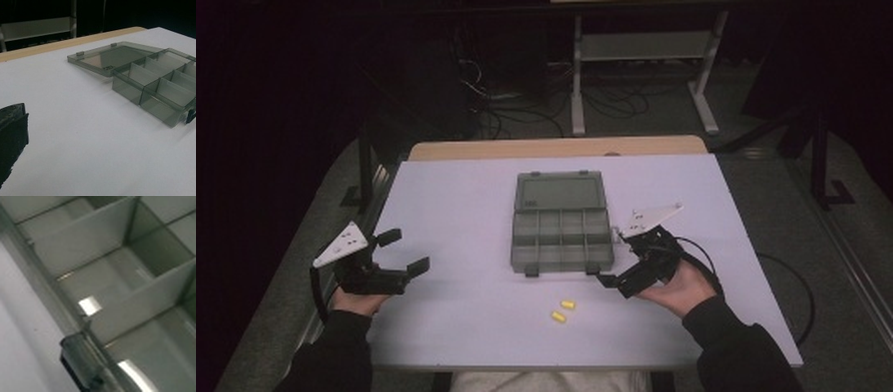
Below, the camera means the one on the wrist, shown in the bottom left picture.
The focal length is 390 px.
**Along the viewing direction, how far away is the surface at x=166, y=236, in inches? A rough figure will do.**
8 in

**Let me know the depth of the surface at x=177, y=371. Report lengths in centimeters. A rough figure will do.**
20 cm

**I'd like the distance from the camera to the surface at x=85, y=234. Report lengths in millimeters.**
206 mm

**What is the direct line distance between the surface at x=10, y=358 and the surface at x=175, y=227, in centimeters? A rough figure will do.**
13 cm

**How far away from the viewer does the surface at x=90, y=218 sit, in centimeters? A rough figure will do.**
20 cm

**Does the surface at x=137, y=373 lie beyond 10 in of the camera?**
no

